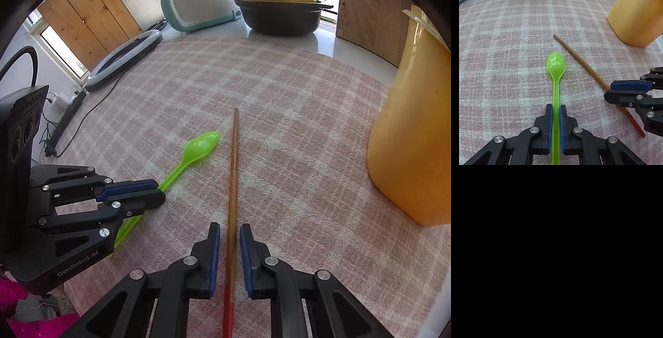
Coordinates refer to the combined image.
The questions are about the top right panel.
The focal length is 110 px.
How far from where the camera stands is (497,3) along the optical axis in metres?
0.180

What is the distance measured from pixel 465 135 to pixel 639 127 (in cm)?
24.6

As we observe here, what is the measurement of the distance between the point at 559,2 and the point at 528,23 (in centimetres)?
10.7

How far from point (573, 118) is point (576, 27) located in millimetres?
160

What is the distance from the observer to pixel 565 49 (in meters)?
0.163

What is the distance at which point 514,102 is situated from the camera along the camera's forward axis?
0.122m

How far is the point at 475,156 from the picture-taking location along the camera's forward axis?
43mm

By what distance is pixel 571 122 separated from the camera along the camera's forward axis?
0.092 metres

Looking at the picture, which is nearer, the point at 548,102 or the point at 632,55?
the point at 548,102

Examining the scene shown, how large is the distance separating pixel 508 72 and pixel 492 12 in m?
0.155

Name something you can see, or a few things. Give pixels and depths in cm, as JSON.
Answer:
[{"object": "translucent green plastic spoon", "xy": [555, 80], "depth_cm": 13.6}, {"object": "pink-and-white checked tablecloth", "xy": [489, 54], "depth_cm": 13.5}]

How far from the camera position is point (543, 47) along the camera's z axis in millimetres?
157

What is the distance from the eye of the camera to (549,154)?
108mm

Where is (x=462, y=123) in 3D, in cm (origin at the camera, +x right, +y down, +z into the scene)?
(-12.1, 5.4, 9.5)

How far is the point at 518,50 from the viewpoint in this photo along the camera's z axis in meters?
0.147

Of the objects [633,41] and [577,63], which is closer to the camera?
[577,63]

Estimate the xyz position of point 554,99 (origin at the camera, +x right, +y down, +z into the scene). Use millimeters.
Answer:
(-7, 19, 126)

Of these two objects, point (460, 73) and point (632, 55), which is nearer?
point (460, 73)
